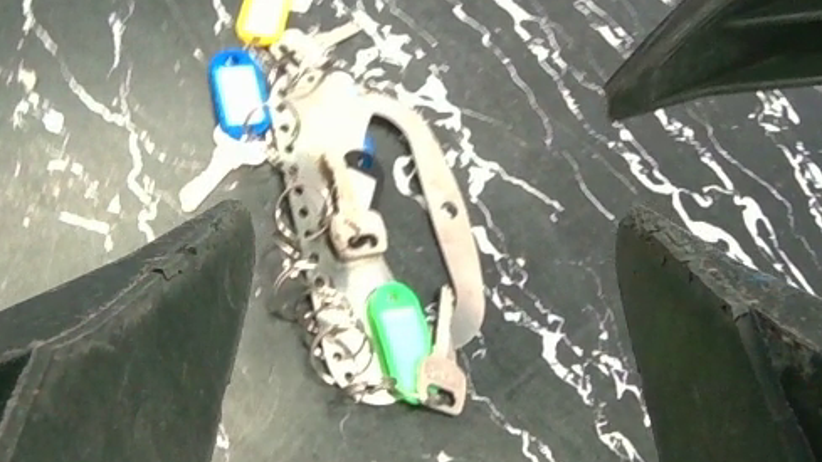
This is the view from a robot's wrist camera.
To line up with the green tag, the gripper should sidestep left.
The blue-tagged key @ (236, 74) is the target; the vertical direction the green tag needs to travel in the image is up.
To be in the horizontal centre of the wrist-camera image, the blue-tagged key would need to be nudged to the right.
